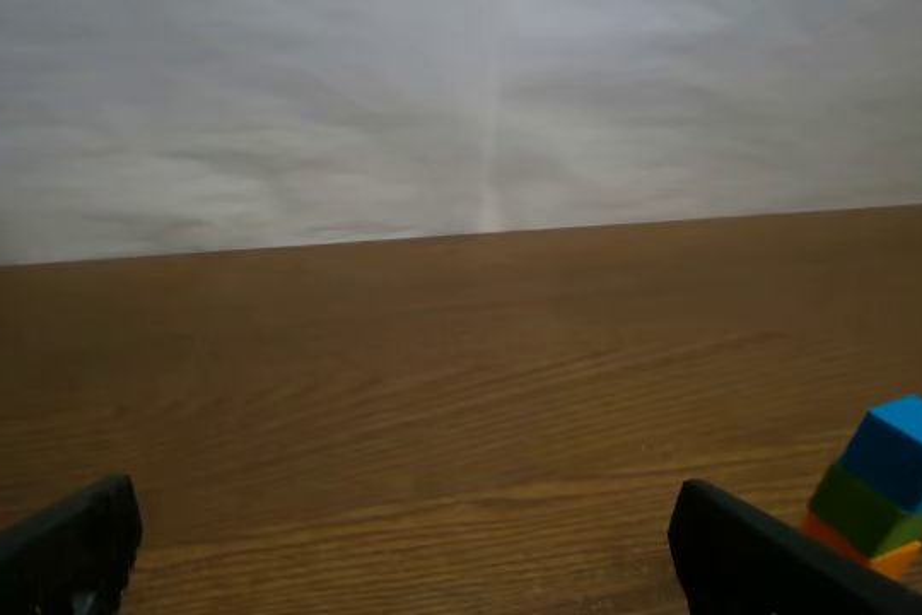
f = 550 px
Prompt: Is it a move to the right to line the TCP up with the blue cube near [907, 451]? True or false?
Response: True.

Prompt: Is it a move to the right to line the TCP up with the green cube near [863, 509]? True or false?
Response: True.

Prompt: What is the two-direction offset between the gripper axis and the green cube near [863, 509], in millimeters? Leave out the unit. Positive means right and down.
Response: 179, 91

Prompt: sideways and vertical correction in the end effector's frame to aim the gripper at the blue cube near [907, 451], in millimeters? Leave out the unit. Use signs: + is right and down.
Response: 184, 61

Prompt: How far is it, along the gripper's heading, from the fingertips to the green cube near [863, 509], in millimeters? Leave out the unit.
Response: 91

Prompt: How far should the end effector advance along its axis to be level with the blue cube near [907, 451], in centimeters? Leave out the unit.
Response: 9.1

